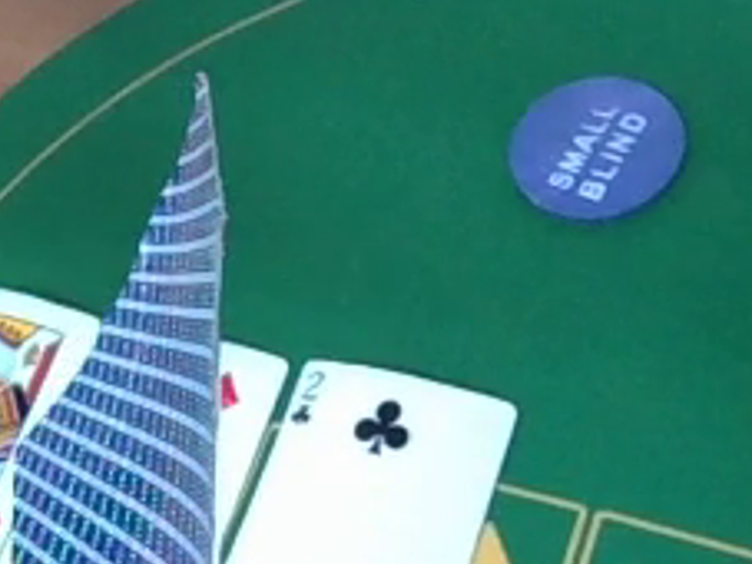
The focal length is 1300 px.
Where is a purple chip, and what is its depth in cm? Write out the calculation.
Position in the image: (601, 141)
Edge pixels: (511, 149), (684, 149)
Apparent span = 684 - 511 = 173 px
True span ≈ 4.6 cm
Depth = focal length · true span / apparent span = 1300 · 4.6 / 173 = 34.6 cm
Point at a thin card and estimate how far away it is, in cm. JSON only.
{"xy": [359, 535], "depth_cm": 32.7}
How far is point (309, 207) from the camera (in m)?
0.388
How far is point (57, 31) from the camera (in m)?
0.470
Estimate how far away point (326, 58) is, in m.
0.416
